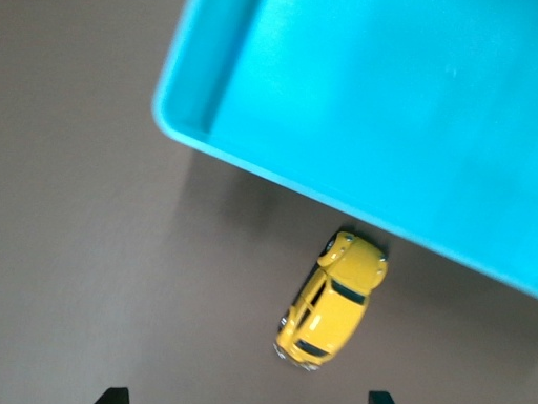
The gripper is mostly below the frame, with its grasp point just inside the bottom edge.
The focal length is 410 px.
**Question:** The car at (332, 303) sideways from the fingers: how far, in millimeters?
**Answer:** Right by 51 millimetres

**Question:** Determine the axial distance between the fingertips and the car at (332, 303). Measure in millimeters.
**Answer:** ~131 millimetres

